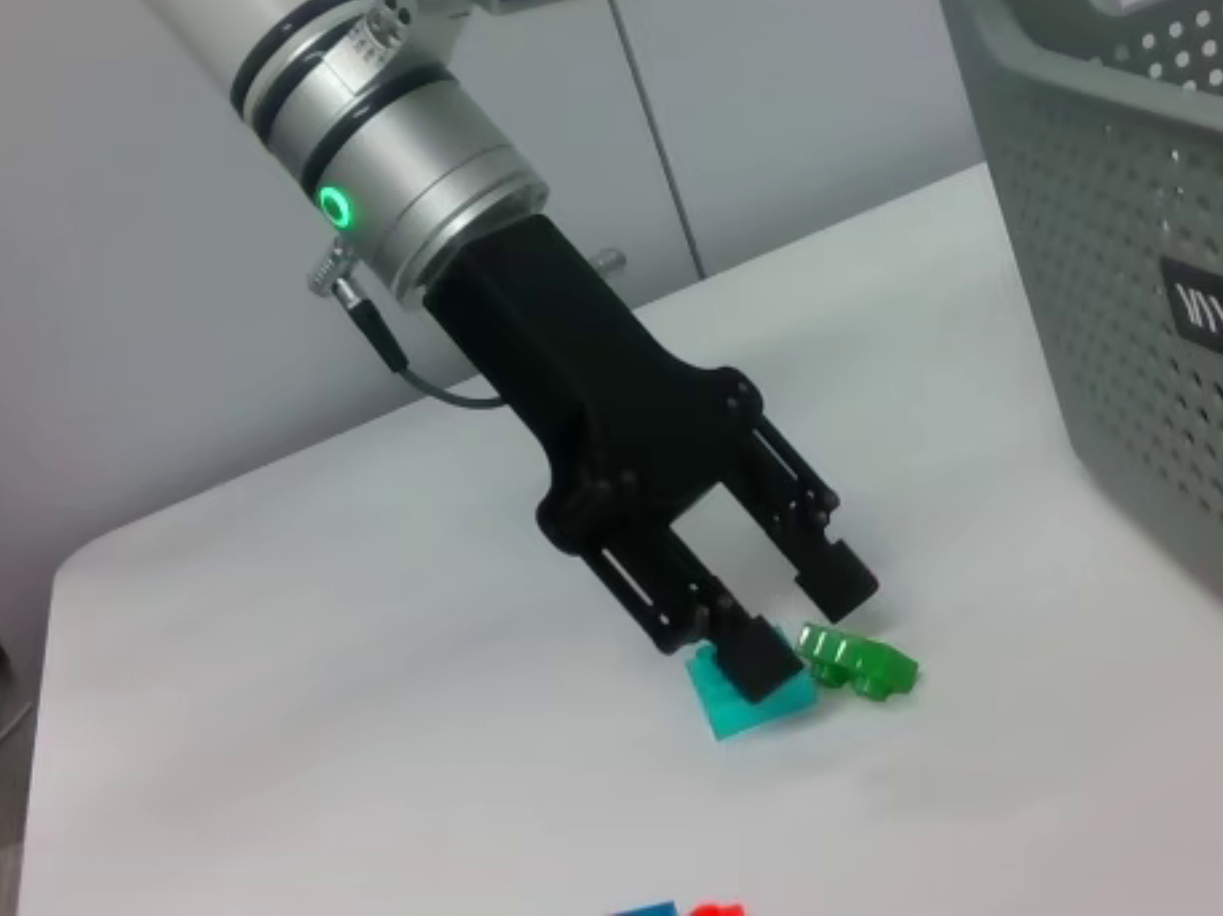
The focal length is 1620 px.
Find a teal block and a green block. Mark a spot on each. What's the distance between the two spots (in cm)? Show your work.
Teal block: pixel (745, 716), depth: about 47.5 cm
Green block: pixel (860, 662), depth: about 46.6 cm
Offset across the image: about 3.7 cm
Depth offset = 47.5 - 46.6 = 0.9 cm
Distance = sqrt(offset across the image^2 + depth offset^2) = sqrt(3.7^2 + 0.9^2) = 3.8 cm
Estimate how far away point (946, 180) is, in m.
0.86
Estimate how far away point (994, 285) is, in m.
0.71
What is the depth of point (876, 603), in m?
0.51
